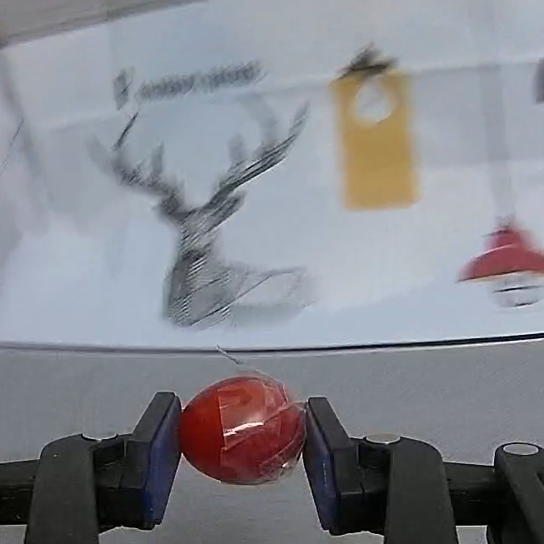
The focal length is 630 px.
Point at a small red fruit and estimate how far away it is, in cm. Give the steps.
Location: (241, 429)
Edges: (242, 376), (242, 483)
Apparent span = 483 − 376 = 107 px
Physical span ≈ 2.2 cm
Depth = focal length × physical span ÷ apparent span = 630 × 2.2 ÷ 107 = 13.0 cm
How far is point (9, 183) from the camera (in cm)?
55.9
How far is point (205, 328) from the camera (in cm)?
47.6
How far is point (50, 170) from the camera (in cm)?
57.1
